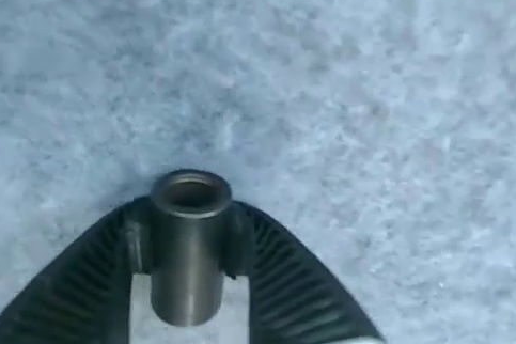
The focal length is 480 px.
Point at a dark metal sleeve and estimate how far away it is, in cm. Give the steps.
Pixel: (185, 251)
Endpoints: (184, 326), (193, 171)
Size in the image = sqrt((193 - 184)**2 + (326 - 171)**2) = 155 px
True size ~ 3.8 cm
Distance = focal length * true size / size in the image = 480 * 3.8 / 155 = 11.8 cm
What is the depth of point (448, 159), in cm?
11.4
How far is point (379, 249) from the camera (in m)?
0.127
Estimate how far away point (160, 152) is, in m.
0.114
